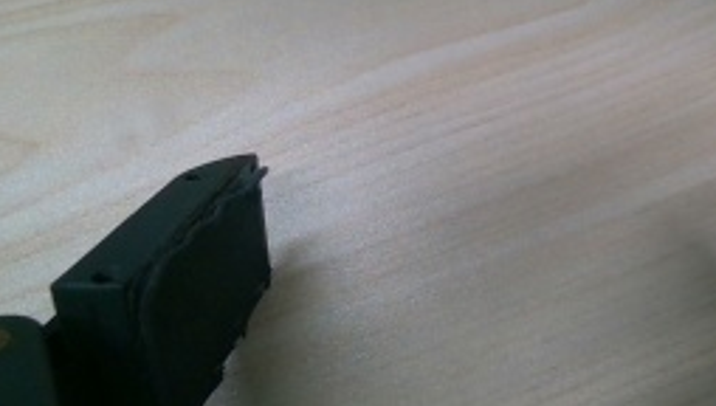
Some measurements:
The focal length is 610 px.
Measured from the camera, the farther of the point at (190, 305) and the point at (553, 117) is the point at (553, 117).
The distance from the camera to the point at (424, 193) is 10.9 cm.
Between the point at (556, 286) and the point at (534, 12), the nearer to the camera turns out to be the point at (556, 286).
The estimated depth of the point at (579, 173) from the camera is 10.7 cm.
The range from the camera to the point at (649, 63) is 11.4 cm.
